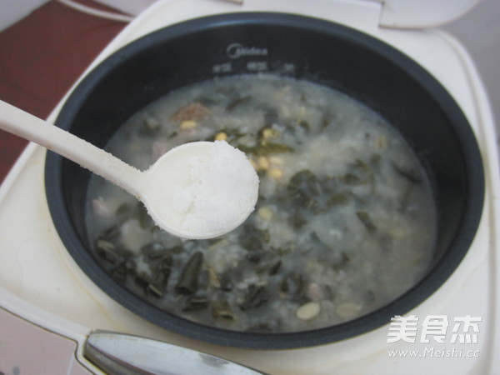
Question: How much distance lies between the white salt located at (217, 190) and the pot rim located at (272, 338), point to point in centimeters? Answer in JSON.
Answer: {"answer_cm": 7.3}

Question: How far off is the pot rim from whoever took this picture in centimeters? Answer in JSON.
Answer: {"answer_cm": 34.7}

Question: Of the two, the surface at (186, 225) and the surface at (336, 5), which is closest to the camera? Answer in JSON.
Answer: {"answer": "surface at (186, 225)"}

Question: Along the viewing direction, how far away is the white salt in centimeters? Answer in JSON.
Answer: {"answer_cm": 36.2}

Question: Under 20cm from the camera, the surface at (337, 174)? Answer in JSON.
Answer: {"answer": false}

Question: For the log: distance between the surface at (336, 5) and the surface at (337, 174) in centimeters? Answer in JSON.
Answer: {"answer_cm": 10.1}

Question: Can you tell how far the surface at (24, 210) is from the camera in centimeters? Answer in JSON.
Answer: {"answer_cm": 39.3}

